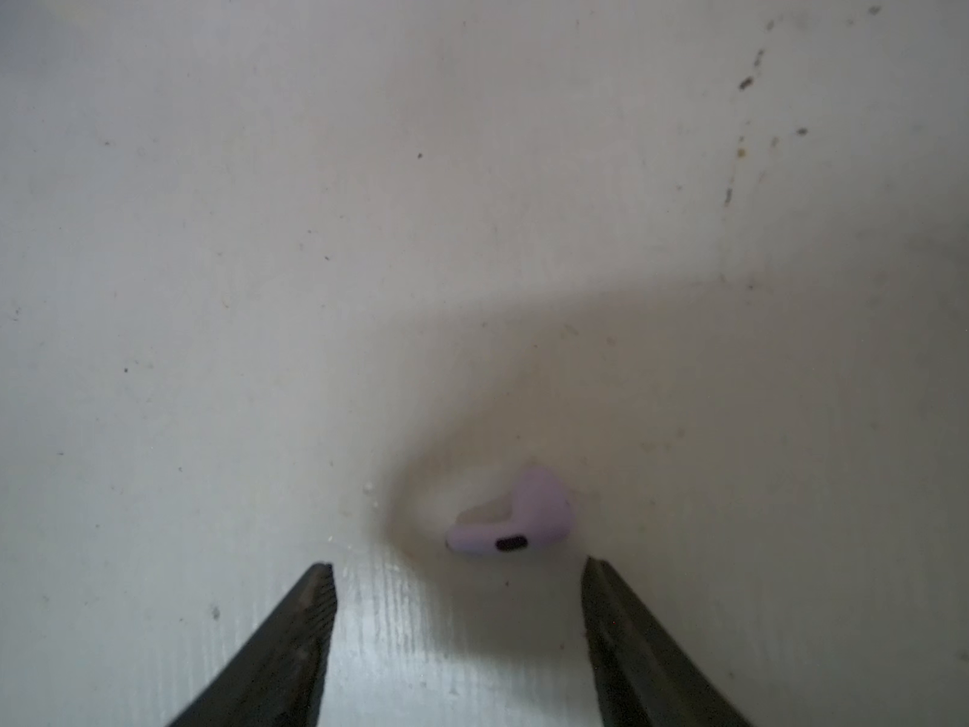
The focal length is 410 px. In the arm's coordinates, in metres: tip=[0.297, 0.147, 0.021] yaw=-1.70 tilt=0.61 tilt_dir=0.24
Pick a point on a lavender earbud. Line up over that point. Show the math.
Lavender earbud: pixel (538, 523)
Going straight down, the gripper lands at: (467, 563)
Offset right in the picture ≈ 0.019 m
Offset up in the picture ≈ 0.014 m
Picture right, in the arm's axes = (cos(yaw), sin(yaw)) = (cos(-1.70), sin(-1.70)) = (-0.129, -0.992)
Picture up, in the arm's axes = (-sin(yaw), cos(yaw)) = (0.992, -0.129)
Move = offset right × picture right + offset up × picture up = 0.019 × (-0.129, -0.992) + 0.014 × (0.992, -0.129) = (0.011, -0.021) m
Goal = tip + move = (0.297, 0.147) + (0.011, -0.021) = (0.308, 0.126) m
Distance to move = √(0.011² + (-0.021)²) = 0.024 m
Lined up to begin with (within 0.02 m)? 0.024 ≥ 0.02, so no
